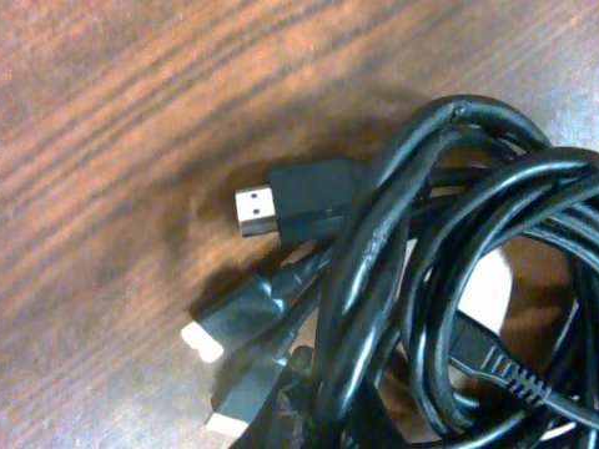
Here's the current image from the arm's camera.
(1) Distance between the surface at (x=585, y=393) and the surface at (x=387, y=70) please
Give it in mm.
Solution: Around 120 mm, point to point.
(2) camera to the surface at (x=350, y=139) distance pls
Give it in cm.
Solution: 12.0 cm or so.
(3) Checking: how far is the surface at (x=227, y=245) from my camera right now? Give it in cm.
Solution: 11.8 cm or so.
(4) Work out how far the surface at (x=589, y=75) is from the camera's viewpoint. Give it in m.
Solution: 0.130 m, roughly.
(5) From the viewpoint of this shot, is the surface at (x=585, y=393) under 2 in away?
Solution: no
